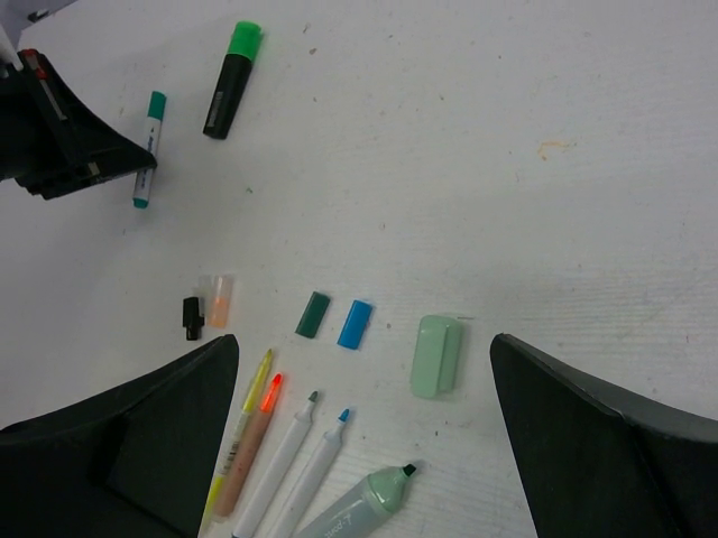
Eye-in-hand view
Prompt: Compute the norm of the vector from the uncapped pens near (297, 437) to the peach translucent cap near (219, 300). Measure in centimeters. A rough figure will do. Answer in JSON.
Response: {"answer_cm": 12}

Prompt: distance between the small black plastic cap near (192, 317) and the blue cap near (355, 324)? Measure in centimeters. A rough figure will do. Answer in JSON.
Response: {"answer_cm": 14}

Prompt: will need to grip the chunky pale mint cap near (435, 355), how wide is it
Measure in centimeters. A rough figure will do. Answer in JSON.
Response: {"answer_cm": 2}

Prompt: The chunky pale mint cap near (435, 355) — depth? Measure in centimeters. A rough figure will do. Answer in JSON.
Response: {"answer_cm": 24}

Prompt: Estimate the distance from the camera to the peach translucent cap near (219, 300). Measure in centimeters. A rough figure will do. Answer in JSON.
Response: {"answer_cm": 34}

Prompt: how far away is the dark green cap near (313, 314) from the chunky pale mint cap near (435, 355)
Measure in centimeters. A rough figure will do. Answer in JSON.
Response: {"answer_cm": 9}

